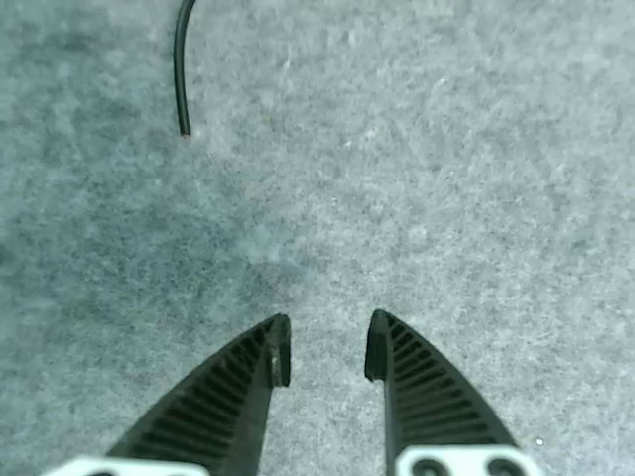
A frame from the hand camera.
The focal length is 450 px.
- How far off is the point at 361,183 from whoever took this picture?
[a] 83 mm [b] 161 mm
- b
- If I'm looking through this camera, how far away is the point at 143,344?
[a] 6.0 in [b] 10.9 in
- a
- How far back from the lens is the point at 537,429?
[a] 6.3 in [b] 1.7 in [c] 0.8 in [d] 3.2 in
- a
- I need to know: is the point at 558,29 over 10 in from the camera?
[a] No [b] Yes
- a
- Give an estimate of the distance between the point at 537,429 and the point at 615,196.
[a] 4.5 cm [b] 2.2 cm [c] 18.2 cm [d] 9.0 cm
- d
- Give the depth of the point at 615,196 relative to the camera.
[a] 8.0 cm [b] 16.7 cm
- b
